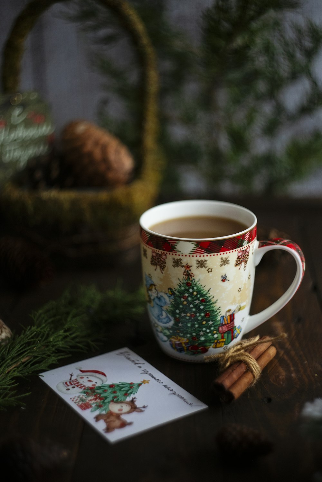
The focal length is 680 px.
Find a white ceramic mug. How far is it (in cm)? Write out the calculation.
Location: (206, 279)
Opposite edges: (190, 360), (220, 201)
Size in pixels = sqrt((220 - 190)**2 + (360 - 201)**2) = 162 px
True size ~ 11.9 cm
Depth = focal length * true size / size in pixels = 680 * 11.9 / 162 = 50.0 cm
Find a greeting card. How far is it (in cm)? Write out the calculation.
Location: (121, 394)
Opposite edges: (40, 375), (206, 406)
Size in pixels = sqrt((206 - 40)**2 + (406 - 375)**2) = 169 px
True size ~ 12.0 cm
Depth = focal length * true size / size in pixels = 680 * 12.0 / 169 = 48.3 cm
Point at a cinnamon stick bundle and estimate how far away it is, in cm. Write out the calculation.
Location: (240, 373)
Opposite edges: (217, 396), (271, 345)
Size in pixels = sqrt((271 - 217)**2 + (396 - 345)**2) = 74 px
True size ~ 5.2 cm
Depth = focal length * true size / size in pixels = 680 * 5.2 / 74 = 47.8 cm
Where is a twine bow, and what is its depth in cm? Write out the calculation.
Location: (242, 354)
Opposite edges: (204, 361), (287, 336)
Size in pixels = sqrt((287 - 204)**2 + (361 - 336)**2) = 87 px
True size ~ 6.2 cm
Depth = focal length * true size / size in pixels = 680 * 6.2 / 87 = 48.5 cm
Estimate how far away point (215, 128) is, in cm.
86.5
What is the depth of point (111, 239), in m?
0.694
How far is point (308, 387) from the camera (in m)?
0.485
